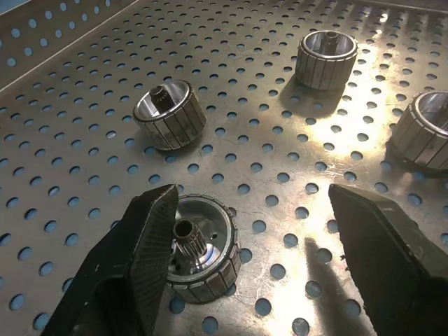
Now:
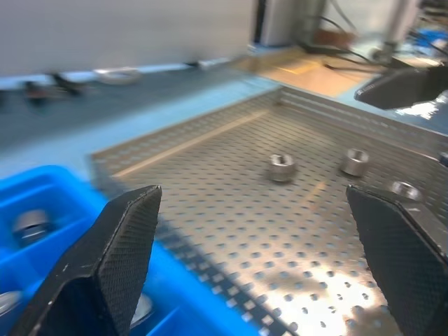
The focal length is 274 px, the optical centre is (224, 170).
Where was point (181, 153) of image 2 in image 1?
out of view
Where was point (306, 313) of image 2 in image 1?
out of view
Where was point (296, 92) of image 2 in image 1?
out of view
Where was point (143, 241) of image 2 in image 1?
on the gripper
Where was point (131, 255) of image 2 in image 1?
on the gripper
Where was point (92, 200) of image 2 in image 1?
out of view
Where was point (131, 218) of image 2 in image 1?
on the gripper
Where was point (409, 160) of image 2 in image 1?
[416, 30]
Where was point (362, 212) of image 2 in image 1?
on the gripper
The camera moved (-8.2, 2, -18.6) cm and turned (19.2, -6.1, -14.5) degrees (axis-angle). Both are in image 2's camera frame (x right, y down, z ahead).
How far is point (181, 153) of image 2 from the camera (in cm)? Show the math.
Same point in image 1: out of view, so can't triangulate
Depth ≈ 39.4 cm
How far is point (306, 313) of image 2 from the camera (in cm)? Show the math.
Same point in image 1: out of view, so can't triangulate
Depth ≈ 20.8 cm
